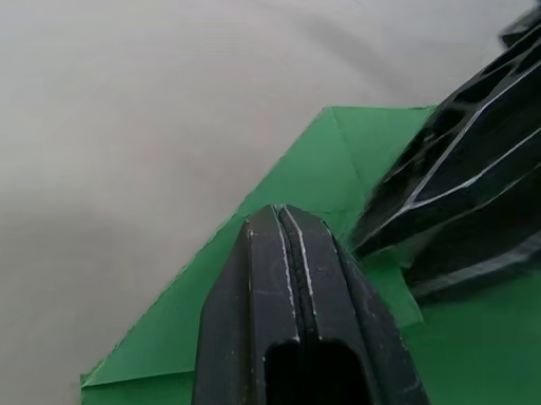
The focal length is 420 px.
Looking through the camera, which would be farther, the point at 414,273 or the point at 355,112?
the point at 355,112

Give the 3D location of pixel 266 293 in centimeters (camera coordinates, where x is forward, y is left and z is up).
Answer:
(6.3, 0.1, -1.4)

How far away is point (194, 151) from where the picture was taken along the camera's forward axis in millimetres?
125

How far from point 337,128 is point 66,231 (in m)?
0.089

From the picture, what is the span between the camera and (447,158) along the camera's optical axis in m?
0.088

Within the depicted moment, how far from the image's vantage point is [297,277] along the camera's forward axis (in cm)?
6.8

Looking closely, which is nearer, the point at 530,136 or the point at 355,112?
the point at 530,136

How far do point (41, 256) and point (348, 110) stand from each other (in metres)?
0.107

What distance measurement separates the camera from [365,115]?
0.147m

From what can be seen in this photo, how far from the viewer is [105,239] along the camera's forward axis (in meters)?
0.104

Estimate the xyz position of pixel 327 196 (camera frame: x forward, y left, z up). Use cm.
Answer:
(11.8, -1.6, 0.2)

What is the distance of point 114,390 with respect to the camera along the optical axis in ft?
0.273

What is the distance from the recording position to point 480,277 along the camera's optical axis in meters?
0.089

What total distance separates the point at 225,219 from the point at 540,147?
0.243 ft

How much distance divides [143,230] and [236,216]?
0.025 metres

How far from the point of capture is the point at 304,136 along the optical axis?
136mm

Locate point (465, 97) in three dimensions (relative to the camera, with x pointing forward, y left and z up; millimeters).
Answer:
(103, -48, 26)

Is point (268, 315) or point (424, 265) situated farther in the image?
point (424, 265)

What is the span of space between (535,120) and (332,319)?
59mm

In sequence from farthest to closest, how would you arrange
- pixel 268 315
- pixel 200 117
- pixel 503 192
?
pixel 200 117, pixel 503 192, pixel 268 315

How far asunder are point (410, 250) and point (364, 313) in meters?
0.033

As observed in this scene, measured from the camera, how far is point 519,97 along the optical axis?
88mm

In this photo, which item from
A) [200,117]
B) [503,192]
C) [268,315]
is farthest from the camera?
[200,117]
